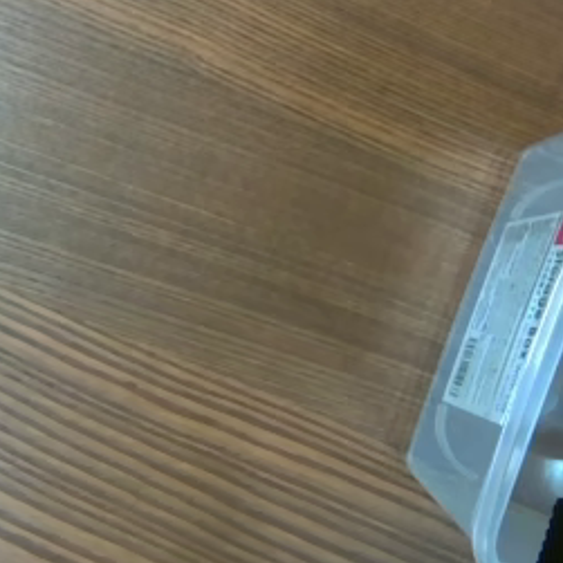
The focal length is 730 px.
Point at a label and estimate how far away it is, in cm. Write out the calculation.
Position in the image: (534, 245)
Edge pixels: (471, 411), (546, 216)
Apparent size = √((546 - 471)² + (411 - 216)²) = 209 px
Real size ≈ 7.7 cm
Depth = focal length × real size / apparent size = 730 × 7.7 / 209 = 26.9 cm
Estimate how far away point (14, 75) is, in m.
0.310
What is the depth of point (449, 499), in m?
0.282
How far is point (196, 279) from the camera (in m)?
0.319
